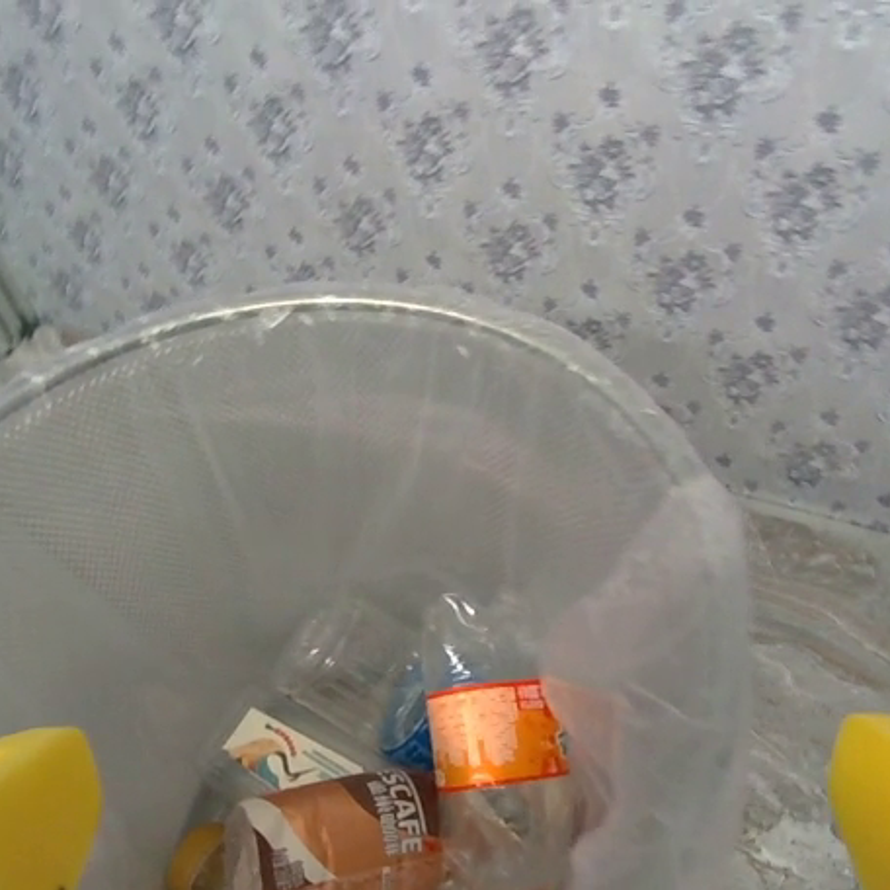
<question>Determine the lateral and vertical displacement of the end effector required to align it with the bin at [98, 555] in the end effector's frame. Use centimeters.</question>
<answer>14.4 left; 9.0 down</answer>
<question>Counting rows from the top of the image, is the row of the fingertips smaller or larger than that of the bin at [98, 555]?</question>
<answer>larger</answer>
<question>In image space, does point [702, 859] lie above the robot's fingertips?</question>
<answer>no</answer>
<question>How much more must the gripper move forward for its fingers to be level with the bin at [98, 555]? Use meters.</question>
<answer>0.193</answer>
